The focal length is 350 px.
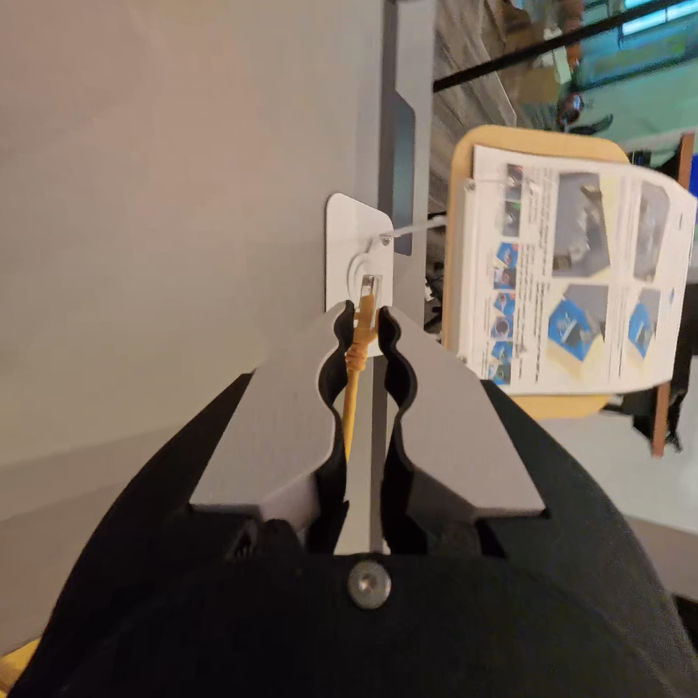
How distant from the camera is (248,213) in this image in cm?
36.3

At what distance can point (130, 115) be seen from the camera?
27.3 cm

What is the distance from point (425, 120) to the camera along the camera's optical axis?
2.138ft

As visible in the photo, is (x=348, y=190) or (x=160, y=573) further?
(x=348, y=190)

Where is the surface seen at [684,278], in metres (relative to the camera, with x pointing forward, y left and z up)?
(0.519, -0.527, 0.112)

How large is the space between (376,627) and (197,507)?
37mm

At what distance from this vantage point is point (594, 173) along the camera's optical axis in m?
0.40

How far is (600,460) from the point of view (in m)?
3.93

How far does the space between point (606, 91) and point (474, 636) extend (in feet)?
21.89

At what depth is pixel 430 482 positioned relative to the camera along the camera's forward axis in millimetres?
68

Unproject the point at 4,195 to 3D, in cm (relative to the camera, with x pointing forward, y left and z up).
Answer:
(22.5, 20.8, 9.5)

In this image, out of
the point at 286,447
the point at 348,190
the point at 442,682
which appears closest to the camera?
the point at 442,682

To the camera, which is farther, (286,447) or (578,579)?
(286,447)

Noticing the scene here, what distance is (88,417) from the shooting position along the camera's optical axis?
270 mm

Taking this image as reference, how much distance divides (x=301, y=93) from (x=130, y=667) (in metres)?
0.49

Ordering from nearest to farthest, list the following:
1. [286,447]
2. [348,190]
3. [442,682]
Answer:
[442,682], [286,447], [348,190]

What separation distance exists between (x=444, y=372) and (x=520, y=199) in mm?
390

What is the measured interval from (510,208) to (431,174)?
2.09m

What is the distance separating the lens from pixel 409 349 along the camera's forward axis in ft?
0.34

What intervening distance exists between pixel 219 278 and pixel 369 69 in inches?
15.94

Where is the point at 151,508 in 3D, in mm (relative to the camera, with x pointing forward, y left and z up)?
(65, 35, -28)

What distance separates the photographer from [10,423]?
9.37 inches
